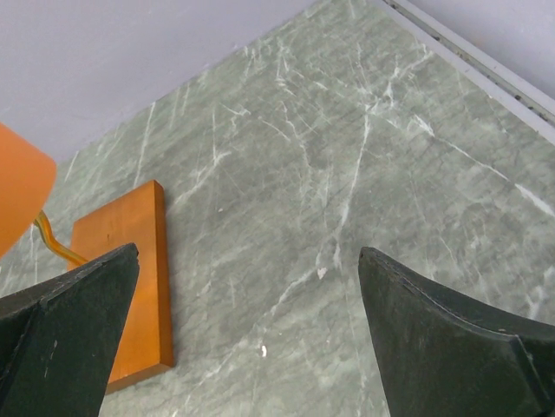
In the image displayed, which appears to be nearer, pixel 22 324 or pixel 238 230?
pixel 22 324

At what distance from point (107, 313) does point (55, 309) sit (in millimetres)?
32

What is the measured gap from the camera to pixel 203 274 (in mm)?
348

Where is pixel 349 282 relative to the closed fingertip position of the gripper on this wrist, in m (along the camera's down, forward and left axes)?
(0.038, 0.139, -0.066)

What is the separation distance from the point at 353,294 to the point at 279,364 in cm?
7.4

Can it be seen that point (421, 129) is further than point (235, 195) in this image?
No

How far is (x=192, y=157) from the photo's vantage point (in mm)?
453

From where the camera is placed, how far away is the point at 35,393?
8.1 cm

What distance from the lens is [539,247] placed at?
25.0cm

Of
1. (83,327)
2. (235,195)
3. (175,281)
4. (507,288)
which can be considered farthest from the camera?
(235,195)

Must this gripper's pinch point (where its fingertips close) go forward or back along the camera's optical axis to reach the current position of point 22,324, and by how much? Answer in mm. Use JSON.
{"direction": "back", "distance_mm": 72}

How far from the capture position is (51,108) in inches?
21.05

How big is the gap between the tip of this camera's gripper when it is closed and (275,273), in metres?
0.174

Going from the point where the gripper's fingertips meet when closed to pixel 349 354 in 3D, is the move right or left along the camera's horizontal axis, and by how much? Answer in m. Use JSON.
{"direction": "right", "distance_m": 0.062}

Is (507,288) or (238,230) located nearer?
(507,288)

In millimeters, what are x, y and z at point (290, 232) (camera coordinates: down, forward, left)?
(21, 335, -11)

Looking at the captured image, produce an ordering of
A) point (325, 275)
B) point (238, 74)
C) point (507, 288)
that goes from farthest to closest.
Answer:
point (238, 74) → point (325, 275) → point (507, 288)

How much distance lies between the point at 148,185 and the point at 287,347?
24.4 centimetres

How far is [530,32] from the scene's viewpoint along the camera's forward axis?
0.337 m

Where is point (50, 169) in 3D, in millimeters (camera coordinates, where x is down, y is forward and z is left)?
(-20, 186, 116)

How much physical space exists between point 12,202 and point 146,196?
246mm

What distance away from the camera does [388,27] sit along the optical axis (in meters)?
0.436

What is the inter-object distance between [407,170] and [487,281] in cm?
11.0

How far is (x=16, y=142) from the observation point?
17.6cm

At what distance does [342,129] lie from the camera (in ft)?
1.240

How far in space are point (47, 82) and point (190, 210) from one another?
30.8cm

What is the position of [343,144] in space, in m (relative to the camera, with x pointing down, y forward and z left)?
(-0.061, 0.366, -0.063)
